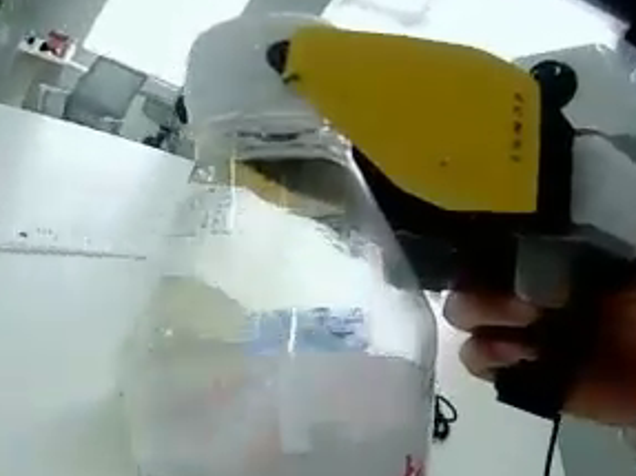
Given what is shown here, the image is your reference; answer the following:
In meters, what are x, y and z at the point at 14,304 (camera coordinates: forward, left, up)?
(0.268, 0.206, -0.038)

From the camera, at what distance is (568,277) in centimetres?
10.7

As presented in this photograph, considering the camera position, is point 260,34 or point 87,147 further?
point 87,147

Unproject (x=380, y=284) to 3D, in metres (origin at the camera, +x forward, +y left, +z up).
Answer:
(0.074, -0.010, -0.007)

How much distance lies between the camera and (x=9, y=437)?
173mm

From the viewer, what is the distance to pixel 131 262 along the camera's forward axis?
1.456ft

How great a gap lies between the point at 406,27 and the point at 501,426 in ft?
8.672

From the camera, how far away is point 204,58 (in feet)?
0.237

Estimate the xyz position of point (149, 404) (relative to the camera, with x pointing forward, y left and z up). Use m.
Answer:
(0.072, 0.029, -0.028)

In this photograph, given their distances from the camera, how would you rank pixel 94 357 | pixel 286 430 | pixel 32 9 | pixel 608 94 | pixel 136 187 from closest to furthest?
1. pixel 286 430
2. pixel 608 94
3. pixel 94 357
4. pixel 136 187
5. pixel 32 9

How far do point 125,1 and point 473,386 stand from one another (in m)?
4.427

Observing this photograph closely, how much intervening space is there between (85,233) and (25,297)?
17.0 cm

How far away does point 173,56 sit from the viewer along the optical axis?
11.258 feet

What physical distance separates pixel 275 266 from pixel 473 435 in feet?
1.821

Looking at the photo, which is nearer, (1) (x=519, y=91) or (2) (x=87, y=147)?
(1) (x=519, y=91)

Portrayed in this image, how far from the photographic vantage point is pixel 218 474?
6.4 cm

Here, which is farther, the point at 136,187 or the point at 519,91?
the point at 136,187

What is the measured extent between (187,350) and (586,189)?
0.086 meters

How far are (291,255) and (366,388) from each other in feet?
0.076

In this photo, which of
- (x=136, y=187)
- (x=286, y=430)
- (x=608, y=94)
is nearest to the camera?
(x=286, y=430)

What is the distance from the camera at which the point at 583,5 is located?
227.2 centimetres

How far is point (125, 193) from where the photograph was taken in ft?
2.146

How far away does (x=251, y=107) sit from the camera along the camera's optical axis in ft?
0.237
